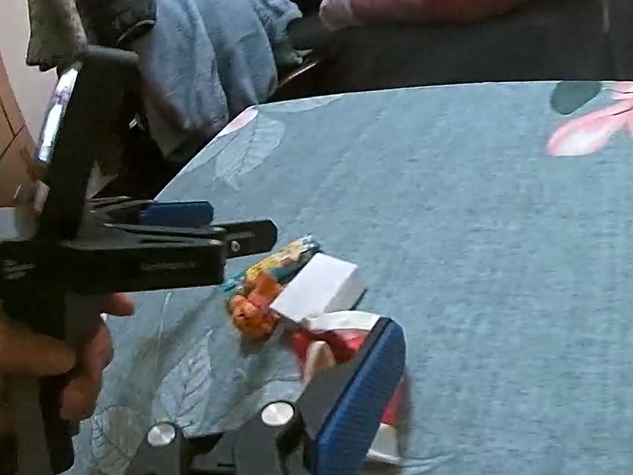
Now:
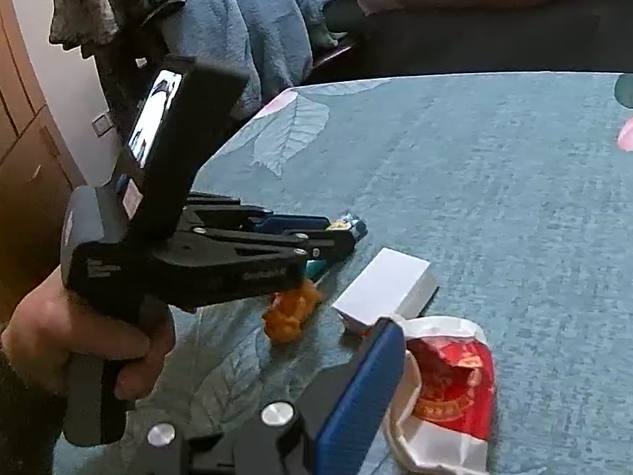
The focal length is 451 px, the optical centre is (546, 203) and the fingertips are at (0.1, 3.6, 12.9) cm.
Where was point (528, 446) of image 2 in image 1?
[437, 434]
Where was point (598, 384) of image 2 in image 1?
[504, 377]
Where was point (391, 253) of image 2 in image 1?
[323, 258]
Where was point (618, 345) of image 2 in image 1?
[525, 340]
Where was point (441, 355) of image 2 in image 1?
[350, 346]
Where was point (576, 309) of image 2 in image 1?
[489, 307]
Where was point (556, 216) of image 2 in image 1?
[480, 220]
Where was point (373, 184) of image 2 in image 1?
[318, 195]
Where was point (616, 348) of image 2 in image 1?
[524, 343]
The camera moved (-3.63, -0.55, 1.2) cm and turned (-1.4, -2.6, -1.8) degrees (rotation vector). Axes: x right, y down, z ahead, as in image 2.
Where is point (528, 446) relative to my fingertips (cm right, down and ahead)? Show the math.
Match in image 1: (437, 434)
Lens distortion: too large to triangulate
Depth by eye ≈ 17.1 cm
Right of the camera ≈ -0.8 cm
Down from the camera ≈ 10.3 cm
Offset = (right, down, depth) − fingertips = (-0.8, 10.3, 17.1) − (0.1, 3.6, 12.9) = (-0.9, 6.7, 4.2) cm
If I closed now, would that point be between the fingertips? no
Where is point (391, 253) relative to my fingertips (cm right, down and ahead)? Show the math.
Match in image 1: (323, 258)
Lens distortion: too large to triangulate
Depth by eye ≈ 24.1 cm
Right of the camera ≈ -8.7 cm
Down from the camera ≈ 2.8 cm
Offset = (right, down, depth) − fingertips = (-8.7, 2.8, 24.1) − (0.1, 3.6, 12.9) = (-8.8, -0.8, 11.2) cm
If I closed now, would that point be between the fingertips? no
